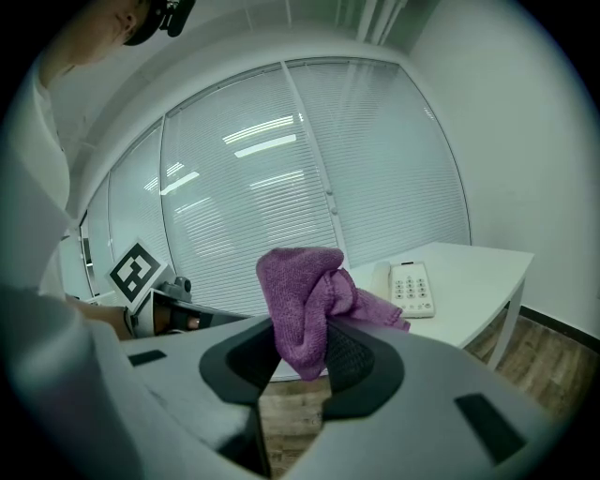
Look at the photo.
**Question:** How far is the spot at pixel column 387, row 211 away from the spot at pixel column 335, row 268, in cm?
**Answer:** Roughly 82.7 centimetres.

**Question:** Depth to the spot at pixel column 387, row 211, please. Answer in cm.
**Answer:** That's 74.3 centimetres.

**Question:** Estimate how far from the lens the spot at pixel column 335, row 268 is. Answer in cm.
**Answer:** The camera is 9.8 centimetres from the spot at pixel column 335, row 268.

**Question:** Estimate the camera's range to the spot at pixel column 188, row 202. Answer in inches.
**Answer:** Maybe 29.7 inches.

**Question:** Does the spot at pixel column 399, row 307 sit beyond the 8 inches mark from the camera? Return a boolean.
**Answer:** true

